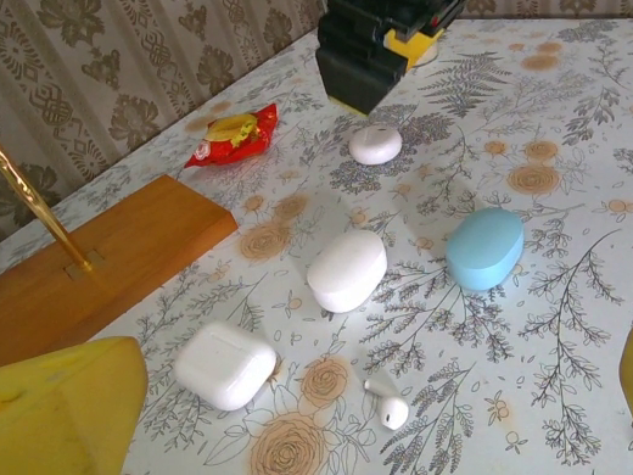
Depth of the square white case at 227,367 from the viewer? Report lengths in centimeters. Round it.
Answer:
27 centimeters
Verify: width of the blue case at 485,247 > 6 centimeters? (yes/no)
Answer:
no
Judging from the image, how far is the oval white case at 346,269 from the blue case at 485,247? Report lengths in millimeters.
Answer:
88 millimeters
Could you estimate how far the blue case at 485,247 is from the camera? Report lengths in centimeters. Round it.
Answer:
29 centimeters
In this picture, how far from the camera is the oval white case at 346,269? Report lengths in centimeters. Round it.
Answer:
30 centimeters
